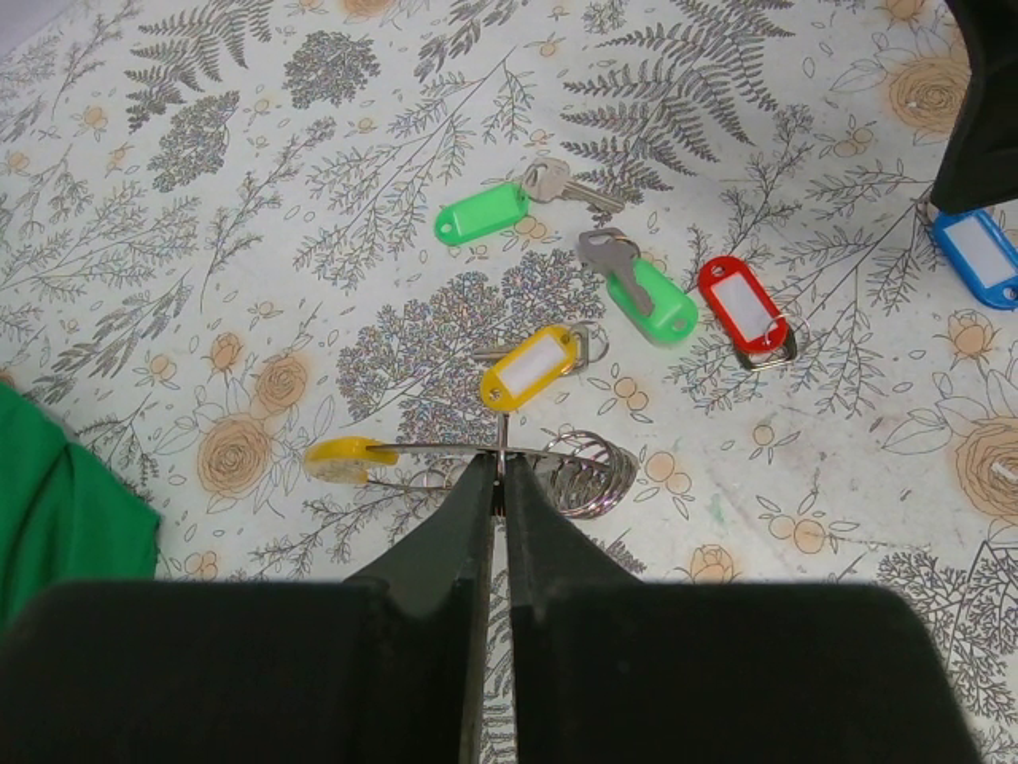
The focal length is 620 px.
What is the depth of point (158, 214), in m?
0.350
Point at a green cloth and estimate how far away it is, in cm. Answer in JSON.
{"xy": [72, 524], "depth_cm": 27.8}
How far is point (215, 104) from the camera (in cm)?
36.8
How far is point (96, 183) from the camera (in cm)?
36.8
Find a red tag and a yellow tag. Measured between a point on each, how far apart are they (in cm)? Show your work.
Red tag: at (734, 293), depth ≈ 26.3 cm
Yellow tag: at (549, 354), depth ≈ 27.0 cm
Gap in the image plane ≈ 8.2 cm
Depth gap = 27.0 - 26.3 = 0.7 cm
Total distance = √(gap in the image plane² + depth gap²) = √(8.2² + 0.7²) = 8.2 cm
